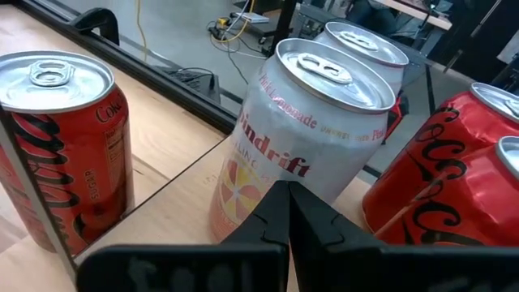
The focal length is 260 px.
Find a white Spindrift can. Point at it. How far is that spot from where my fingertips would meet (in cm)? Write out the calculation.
Where the fingertips would meet: pixel (288, 192), depth ≈ 10.9 cm
White Spindrift can: pixel (304, 139), depth ≈ 10.0 cm
Ahead = object depth - fingertip depth = 10.0 - 10.9 = -0.9 cm
Right of the fingertips ≈ 0.5 cm
Down from the fingertips ≈ -2.2 cm
Distance = √(ahead² + right² + down²) = √((-0.9)² + 0.5² + (-2.2)²) = 2.4 cm
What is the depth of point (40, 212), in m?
0.105
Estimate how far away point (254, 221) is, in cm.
7.0
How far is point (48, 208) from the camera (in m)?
0.104
